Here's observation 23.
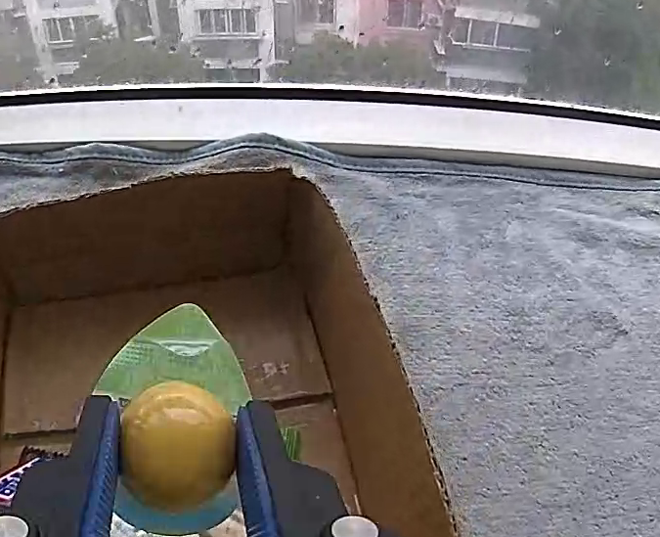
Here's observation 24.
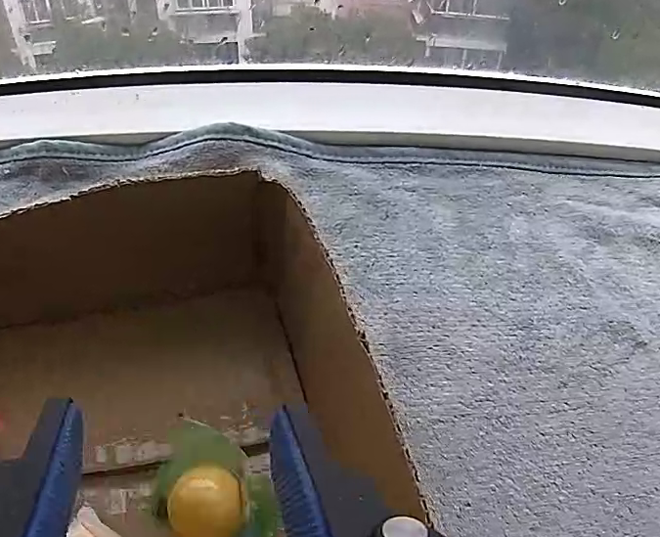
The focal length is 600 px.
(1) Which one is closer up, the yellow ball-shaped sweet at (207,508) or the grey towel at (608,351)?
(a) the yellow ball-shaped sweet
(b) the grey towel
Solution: a
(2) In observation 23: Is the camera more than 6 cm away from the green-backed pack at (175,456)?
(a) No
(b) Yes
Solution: b
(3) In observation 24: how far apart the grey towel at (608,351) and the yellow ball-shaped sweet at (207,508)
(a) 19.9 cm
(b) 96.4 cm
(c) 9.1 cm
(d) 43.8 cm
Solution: a
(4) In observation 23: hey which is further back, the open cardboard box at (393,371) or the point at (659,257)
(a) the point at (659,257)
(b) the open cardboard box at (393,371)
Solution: a
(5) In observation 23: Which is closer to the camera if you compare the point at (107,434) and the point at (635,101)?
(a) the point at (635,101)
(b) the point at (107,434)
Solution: b
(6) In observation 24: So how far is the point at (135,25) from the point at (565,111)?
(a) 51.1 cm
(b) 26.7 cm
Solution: b
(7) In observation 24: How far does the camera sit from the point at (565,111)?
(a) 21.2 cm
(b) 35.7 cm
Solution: b
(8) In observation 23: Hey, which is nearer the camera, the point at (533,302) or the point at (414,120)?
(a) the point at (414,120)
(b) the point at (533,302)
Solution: b
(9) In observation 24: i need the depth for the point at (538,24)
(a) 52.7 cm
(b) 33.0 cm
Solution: b
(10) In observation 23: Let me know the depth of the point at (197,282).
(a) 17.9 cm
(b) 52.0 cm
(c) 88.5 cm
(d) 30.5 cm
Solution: d
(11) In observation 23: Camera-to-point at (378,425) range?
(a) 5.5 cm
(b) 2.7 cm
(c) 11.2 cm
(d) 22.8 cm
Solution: d
